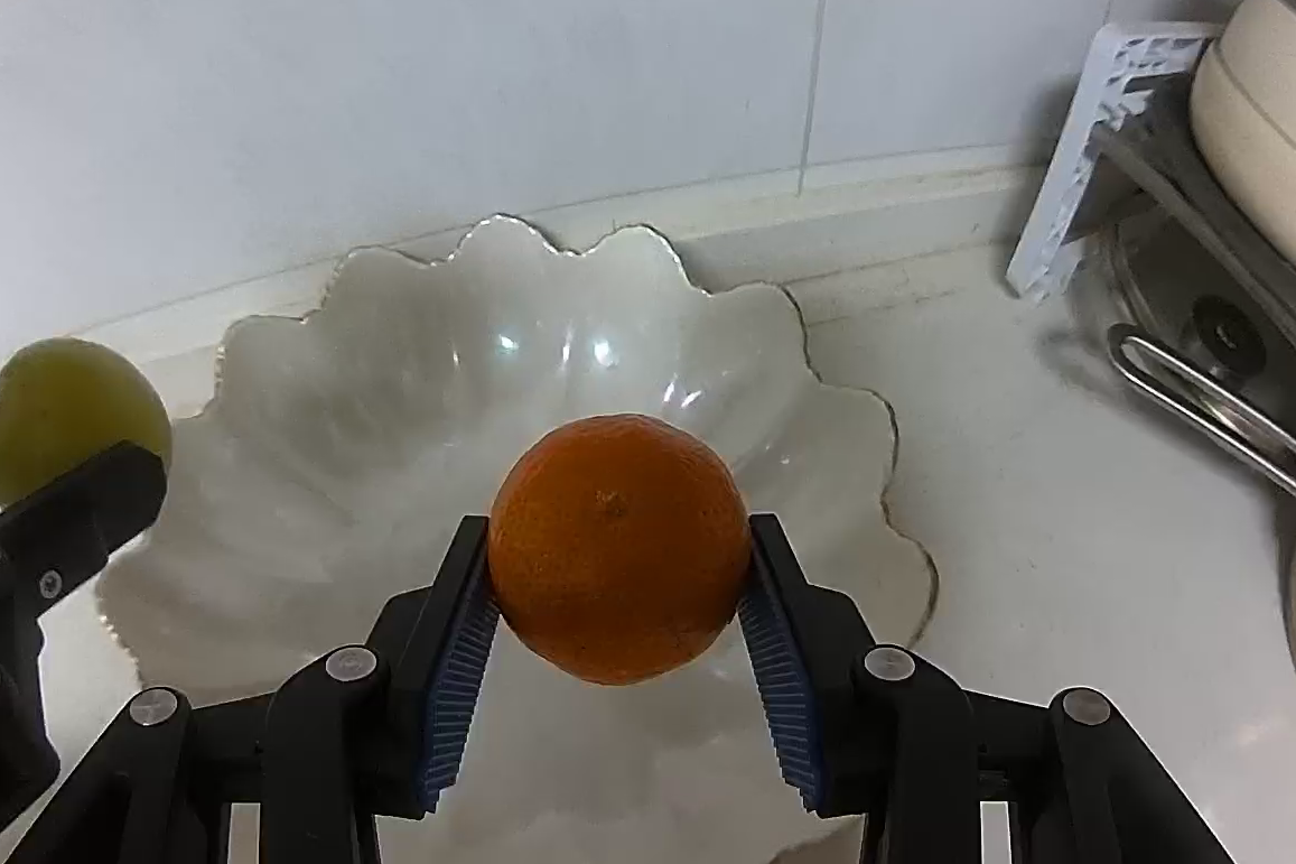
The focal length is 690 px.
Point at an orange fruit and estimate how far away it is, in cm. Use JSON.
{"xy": [617, 519], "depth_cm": 9.8}
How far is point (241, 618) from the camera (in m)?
0.229
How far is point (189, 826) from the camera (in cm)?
4.9
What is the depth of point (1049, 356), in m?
0.318
